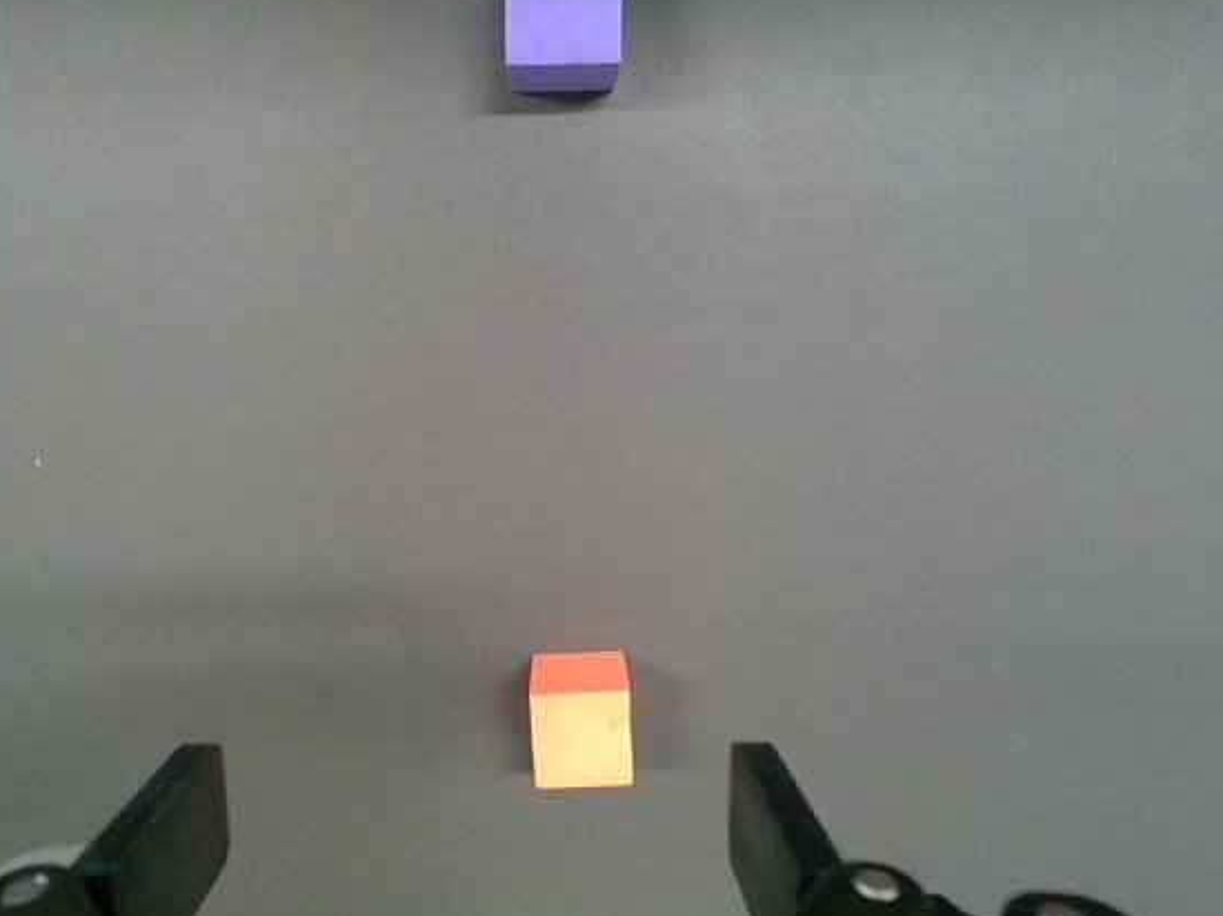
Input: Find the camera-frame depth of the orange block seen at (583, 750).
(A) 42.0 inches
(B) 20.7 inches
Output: B
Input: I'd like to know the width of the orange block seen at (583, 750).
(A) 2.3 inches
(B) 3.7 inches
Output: A
